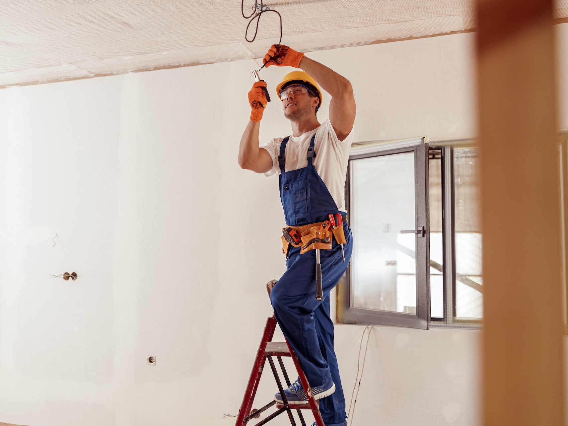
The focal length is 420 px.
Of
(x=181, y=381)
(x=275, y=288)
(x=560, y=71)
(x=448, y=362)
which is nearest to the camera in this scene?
(x=560, y=71)

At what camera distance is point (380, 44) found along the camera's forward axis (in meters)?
2.47

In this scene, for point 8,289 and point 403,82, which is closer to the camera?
point 403,82

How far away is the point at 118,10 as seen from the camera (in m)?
2.27

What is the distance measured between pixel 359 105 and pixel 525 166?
2.27 metres

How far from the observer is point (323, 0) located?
7.09 feet

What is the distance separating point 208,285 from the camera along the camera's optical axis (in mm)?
2640

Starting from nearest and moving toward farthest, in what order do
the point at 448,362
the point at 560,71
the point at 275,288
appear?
the point at 560,71 < the point at 275,288 < the point at 448,362

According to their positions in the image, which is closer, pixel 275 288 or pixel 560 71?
pixel 560 71

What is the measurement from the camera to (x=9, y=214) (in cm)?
309

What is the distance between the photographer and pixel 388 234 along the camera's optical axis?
2.45 metres

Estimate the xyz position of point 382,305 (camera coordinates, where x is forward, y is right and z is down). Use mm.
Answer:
(2441, 567, 530)

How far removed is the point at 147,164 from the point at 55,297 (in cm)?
114

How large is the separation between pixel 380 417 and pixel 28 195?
9.16 ft

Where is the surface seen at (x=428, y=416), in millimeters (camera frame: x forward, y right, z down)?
(2230, 756, 1070)

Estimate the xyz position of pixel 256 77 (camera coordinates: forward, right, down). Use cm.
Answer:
(186, -12, -60)

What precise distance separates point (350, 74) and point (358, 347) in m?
1.57

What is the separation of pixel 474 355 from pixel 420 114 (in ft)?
4.37

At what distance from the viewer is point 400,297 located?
247cm

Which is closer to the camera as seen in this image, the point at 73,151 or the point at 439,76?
the point at 439,76

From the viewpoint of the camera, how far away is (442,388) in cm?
222

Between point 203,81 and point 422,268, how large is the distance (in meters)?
1.79

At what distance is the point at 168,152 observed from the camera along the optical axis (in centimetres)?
280
